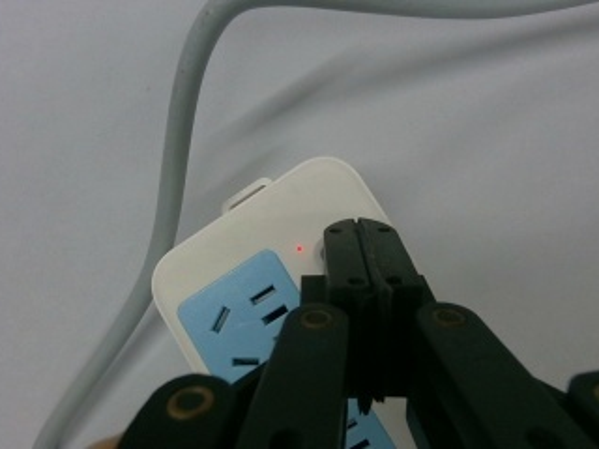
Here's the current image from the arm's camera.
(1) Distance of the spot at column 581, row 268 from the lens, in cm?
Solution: 12.8 cm from the camera.
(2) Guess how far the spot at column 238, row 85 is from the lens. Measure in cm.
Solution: Roughly 15.3 cm.
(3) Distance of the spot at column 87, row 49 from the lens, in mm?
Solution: Maybe 164 mm.
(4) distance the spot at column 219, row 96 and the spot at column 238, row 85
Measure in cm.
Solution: Straight line: 0.8 cm.
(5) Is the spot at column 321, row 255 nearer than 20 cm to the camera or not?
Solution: Yep
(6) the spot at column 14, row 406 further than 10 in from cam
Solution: Nope
